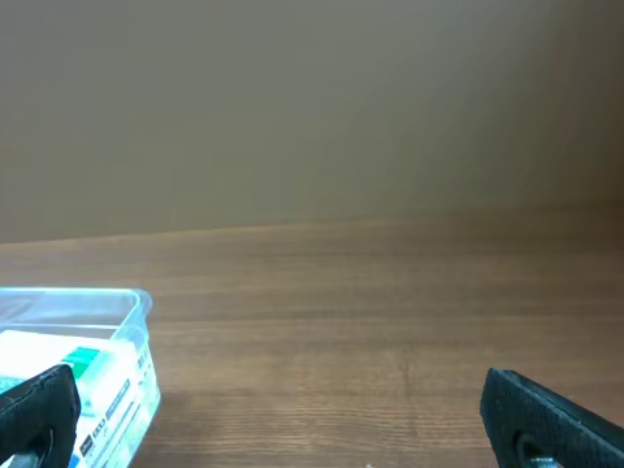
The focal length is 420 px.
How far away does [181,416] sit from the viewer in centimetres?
32.4

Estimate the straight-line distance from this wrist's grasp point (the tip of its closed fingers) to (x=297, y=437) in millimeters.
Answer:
236

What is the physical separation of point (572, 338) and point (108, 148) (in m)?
0.602

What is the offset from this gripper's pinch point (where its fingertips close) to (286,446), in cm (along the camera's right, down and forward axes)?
(-1.3, 11.6, 20.2)

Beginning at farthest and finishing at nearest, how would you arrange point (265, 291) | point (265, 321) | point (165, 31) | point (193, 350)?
1. point (165, 31)
2. point (265, 291)
3. point (265, 321)
4. point (193, 350)

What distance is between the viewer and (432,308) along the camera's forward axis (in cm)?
43.3

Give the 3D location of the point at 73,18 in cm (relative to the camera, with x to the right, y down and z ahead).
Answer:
(-30.3, -27.3, 51.6)

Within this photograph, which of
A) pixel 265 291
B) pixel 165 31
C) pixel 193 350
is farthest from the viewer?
pixel 165 31

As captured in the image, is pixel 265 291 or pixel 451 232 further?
pixel 451 232

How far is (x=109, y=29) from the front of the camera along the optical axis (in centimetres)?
52.2

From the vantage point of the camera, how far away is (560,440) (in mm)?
72

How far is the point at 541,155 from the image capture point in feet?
1.967

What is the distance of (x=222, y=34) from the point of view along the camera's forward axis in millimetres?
527

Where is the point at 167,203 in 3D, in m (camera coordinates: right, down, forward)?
(-0.220, -0.046, 0.627)

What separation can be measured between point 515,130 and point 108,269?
1.901ft

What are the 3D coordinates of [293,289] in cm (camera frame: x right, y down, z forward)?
(-2.2, 6.3, 47.9)

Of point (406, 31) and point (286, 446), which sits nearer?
point (286, 446)

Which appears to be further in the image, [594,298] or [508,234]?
[508,234]

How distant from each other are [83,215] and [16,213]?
110mm

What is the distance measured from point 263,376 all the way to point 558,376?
0.781 ft

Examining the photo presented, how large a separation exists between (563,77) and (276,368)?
1.681 ft

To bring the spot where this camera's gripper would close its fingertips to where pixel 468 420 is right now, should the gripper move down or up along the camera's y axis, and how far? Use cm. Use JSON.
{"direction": "down", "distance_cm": 10.0}

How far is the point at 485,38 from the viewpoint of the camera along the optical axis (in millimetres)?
532

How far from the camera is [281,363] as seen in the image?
1.223ft

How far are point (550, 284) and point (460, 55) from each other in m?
0.298

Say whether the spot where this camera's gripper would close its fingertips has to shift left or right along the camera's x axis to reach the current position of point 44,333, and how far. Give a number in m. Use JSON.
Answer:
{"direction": "left", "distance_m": 0.202}

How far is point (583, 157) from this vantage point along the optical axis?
60.2cm
